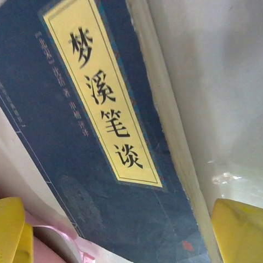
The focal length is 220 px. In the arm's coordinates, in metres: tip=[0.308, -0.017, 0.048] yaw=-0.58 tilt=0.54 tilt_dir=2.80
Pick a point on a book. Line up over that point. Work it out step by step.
Book: pixel (78, 164)
Where the gripper would land: (142, 173)
Gap right in the picture: about -0.044 m
Gap up in the picture: about -0.015 m, after correcting for the viewing angle (in raw pixels, the point is above the landing spot)
Picture right, in the arm's axes = (cos(yaw), sin(yaw)) = (cos(-0.58), sin(-0.58)) = (0.836, -0.548)
Picture up, in the arm's axes = (-sin(yaw), cos(yaw)) = (0.548, 0.836)
Move = gap right * picture right + gap up * picture up = -0.044 * (0.836, -0.548) + (-0.015) * (0.548, 0.836) = (-0.045, 0.012) m
New position = tip + move = (0.308, -0.017) + (-0.045, 0.012) = (0.263, -0.005) m
Length of the move = sqrt((-0.045)^2 + 0.012^2) = 0.047 m
Already lined up (within 0.02 m)? 0.047 >= 0.02, so no
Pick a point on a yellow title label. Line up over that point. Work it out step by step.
Yellow title label: pixel (100, 93)
Where the gripper would land: (142, 173)
Gap right in the picture: about -0.024 m
Gap up in the picture: about 0.040 m
Picture right, in the arm's axes = (cos(yaw), sin(yaw)) = (cos(-0.58), sin(-0.58)) = (0.836, -0.548)
Picture up, in the arm's axes = (-sin(yaw), cos(yaw)) = (0.548, 0.836)
Move = gap right * picture right + gap up * picture up = -0.024 * (0.836, -0.548) + 0.040 * (0.548, 0.836) = (0.002, 0.047) m
New position = tip + move = (0.308, -0.017) + (0.002, 0.047) = (0.310, 0.030) m
Length of the move = sqrt(0.002^2 + 0.047^2) = 0.047 m
Already lined up (within 0.02 m)? 0.047 >= 0.02, so no
